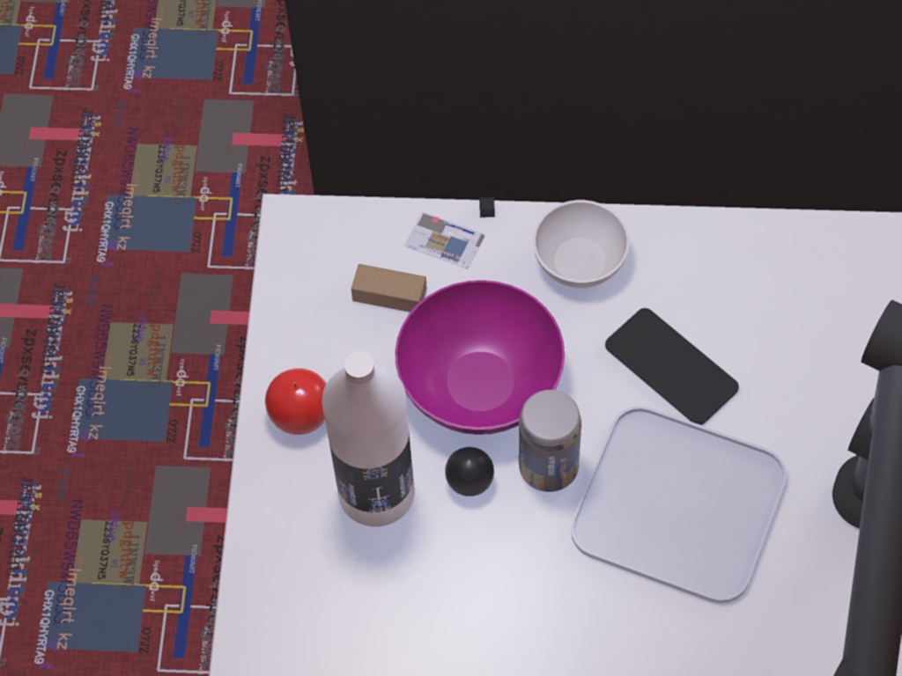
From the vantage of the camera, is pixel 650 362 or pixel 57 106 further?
pixel 57 106

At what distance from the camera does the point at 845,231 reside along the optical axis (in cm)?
253.7

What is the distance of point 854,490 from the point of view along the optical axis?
7.636 ft

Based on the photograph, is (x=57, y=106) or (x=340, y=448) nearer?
(x=340, y=448)

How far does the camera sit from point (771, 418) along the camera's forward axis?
2.418 meters

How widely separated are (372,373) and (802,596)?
0.568 meters

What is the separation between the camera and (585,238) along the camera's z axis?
2.536 metres

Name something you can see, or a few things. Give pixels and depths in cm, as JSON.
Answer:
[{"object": "card", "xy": [445, 240], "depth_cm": 254.5}, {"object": "phone", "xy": [671, 366], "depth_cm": 244.5}]

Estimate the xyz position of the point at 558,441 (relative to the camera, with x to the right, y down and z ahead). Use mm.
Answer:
(118, 113, 2267)

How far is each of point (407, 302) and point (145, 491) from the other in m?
0.847

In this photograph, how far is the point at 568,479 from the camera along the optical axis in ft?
7.744

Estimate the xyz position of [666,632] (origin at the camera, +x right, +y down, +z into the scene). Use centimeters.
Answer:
(23.8, 32.5, 229.4)

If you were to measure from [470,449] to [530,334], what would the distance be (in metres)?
0.176

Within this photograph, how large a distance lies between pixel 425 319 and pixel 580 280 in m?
0.190

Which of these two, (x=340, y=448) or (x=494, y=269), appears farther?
(x=494, y=269)

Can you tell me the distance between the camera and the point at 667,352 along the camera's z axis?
245.4 cm

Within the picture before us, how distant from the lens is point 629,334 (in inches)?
97.11

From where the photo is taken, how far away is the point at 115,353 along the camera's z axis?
3281mm
